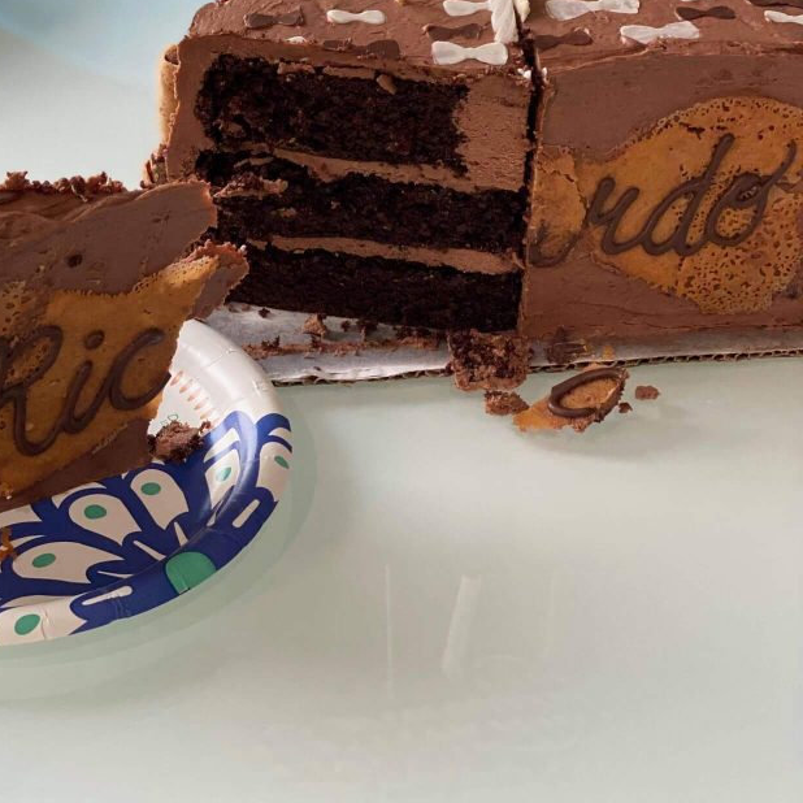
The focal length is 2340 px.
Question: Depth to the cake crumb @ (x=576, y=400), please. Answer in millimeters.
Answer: 743 mm

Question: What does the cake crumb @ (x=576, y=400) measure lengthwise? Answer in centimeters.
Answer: 3.8 cm

